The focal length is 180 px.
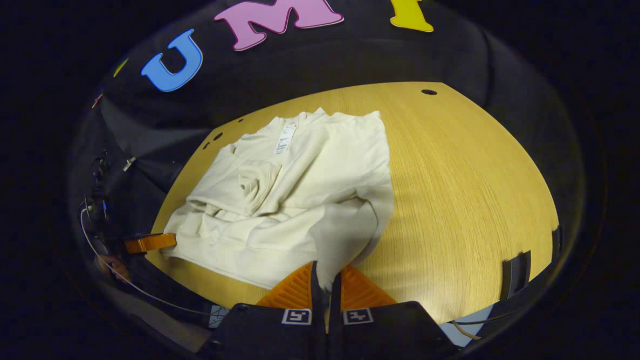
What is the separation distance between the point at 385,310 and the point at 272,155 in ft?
1.307

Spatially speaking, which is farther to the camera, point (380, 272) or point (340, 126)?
point (340, 126)

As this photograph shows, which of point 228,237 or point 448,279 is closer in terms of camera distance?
point 448,279

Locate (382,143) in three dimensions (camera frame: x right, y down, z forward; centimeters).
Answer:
(11.5, -7.9, 30.1)

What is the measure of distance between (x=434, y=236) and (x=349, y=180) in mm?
160

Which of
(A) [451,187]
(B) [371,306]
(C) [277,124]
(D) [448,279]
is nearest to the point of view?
(B) [371,306]

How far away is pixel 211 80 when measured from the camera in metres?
0.464

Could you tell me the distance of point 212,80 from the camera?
0.465 m

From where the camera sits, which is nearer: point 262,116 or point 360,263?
point 360,263

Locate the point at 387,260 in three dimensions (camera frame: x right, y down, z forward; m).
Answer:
(0.082, 0.108, 0.176)

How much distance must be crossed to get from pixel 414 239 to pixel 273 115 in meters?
0.612

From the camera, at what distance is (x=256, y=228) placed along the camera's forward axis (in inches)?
9.13

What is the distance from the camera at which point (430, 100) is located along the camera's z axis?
392 mm

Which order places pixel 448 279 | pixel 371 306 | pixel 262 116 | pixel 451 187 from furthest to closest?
pixel 262 116
pixel 451 187
pixel 448 279
pixel 371 306

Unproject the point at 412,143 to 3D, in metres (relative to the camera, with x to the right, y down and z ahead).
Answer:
(0.178, -0.084, 0.296)

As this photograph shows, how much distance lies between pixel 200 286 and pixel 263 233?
0.693 feet

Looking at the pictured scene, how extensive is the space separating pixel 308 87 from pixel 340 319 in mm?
731

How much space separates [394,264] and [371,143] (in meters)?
0.238

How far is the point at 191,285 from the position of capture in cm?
21.2

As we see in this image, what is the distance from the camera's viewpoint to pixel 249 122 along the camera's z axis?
2.065ft

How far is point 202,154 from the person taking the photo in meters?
0.599

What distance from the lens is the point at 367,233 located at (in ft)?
0.627

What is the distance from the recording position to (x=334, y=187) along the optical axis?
27.1cm
